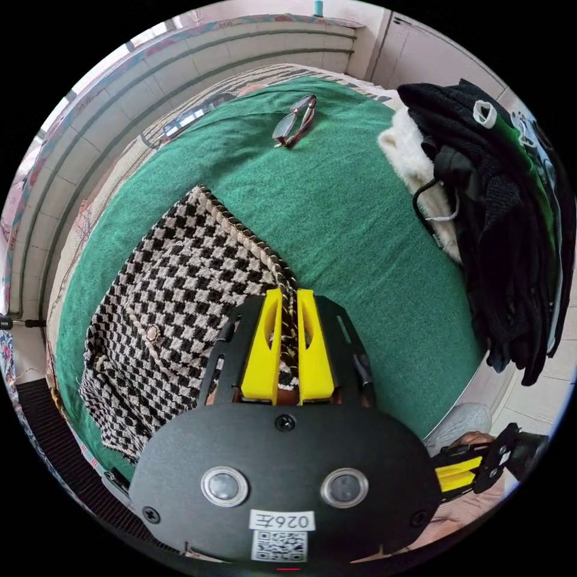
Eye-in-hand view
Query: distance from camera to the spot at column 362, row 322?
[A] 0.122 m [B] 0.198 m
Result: B
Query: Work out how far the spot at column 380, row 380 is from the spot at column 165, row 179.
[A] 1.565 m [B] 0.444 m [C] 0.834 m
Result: B
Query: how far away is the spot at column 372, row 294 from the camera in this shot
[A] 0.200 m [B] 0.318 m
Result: A
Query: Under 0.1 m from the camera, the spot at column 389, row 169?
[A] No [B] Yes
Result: A
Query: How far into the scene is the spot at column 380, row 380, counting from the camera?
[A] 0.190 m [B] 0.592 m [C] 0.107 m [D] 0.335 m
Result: A
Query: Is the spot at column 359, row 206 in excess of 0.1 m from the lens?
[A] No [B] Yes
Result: B
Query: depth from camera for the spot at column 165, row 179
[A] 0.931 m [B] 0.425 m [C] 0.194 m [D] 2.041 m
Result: C
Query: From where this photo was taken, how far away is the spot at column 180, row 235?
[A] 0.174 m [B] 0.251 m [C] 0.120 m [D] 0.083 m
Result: A
